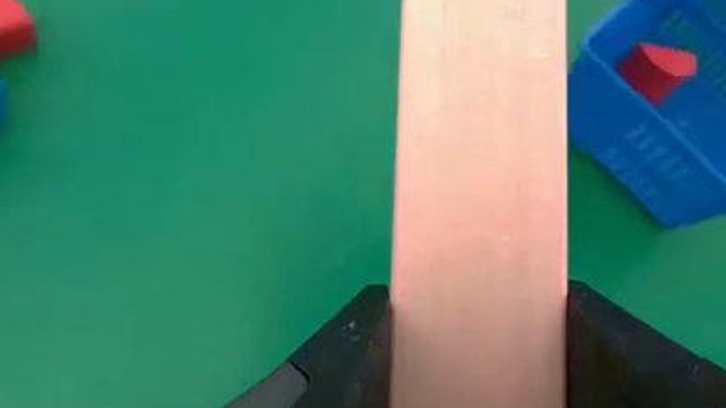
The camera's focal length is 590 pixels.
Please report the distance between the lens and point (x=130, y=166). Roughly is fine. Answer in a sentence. The distance from the camera to point (x=130, y=166) is 24 centimetres.
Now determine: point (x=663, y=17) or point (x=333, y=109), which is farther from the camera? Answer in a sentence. Comparing point (x=333, y=109) and point (x=663, y=17), the more distant object is point (x=663, y=17).
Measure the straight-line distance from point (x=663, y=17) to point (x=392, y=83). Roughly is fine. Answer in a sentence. The Euclidean distance from point (x=663, y=17) to point (x=392, y=83) measures 19 centimetres.
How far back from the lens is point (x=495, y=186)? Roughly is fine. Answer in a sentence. The scene depth at point (x=495, y=186) is 9 centimetres.
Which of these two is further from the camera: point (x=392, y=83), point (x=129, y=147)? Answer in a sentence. Of point (x=392, y=83) and point (x=129, y=147), the one farther from the camera is point (x=392, y=83).
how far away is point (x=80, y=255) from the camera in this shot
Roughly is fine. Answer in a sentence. The camera's distance to point (x=80, y=255) comes out to 22 centimetres.
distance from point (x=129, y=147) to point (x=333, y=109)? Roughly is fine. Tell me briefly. Straight-line distance, point (x=129, y=147) to point (x=333, y=109): 9 centimetres.
